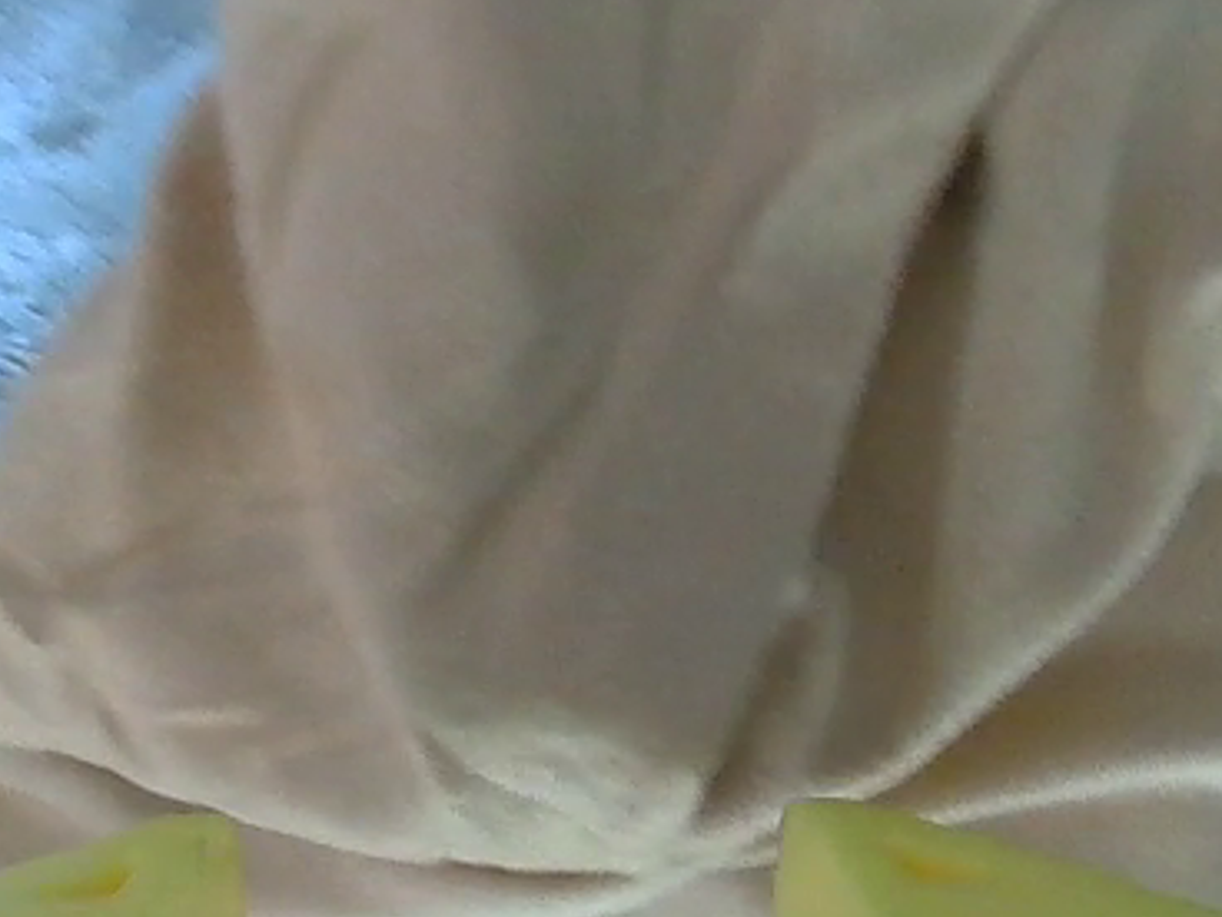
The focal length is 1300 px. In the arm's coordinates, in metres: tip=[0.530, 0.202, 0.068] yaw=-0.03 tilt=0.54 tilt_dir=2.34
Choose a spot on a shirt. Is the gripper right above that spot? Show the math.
Shirt: at (659, 181)
Spot straight below the gripper: (600, 774)
Offset right in the picture ≈ 0.003 m
Offset up in the picture ≈ 0.051 m
Picture right, in the arm's axes = (cos(yaw), sin(yaw)) = (cos(-0.03), sin(-0.03)) = (1.000, -0.030)
Picture up, in the arm's axes = (-sin(yaw), cos(yaw)) = (0.030, 1.000)
Move = offset right * picture right + offset up * picture up = 0.003 * (1.000, -0.030) + 0.051 * (0.030, 1.000) = (0.005, 0.051) m
Goal = tip + move = (0.530, 0.202) + (0.005, 0.051) = (0.535, 0.253) m
Length of the move = sqrt(0.005^2 + 0.051^2) = 0.051 m
Lined up (within 0.02 m)? 0.051 >= 0.02, so no
